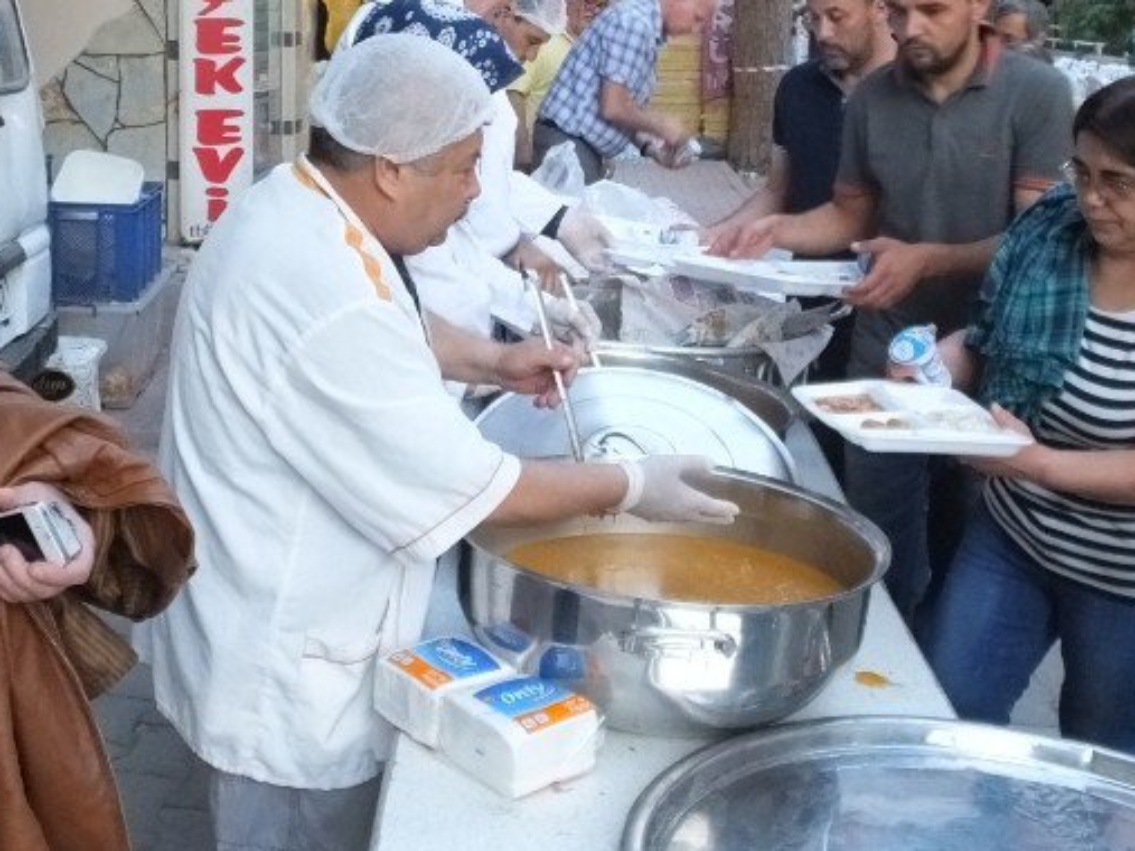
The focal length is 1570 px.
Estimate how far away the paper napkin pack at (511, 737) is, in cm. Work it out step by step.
Endpoints: (439, 735), (602, 735)
Real size ≈ 19.1 cm
Size in pixels = 602 - 439 = 163 px
Distance from the camera = focal length × real size / size in pixels = 1570 × 19.1 / 163 = 184.0 cm
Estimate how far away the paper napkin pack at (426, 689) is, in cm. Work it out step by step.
Endpoints: (389, 725), (474, 642)
Real size ≈ 14.9 cm
Size in pixels = √((474 - 389)² + (725 - 642)²) = 119 px
Distance from the camera = focal length × real size / size in pixels = 1570 × 14.9 / 119 = 196.6 cm
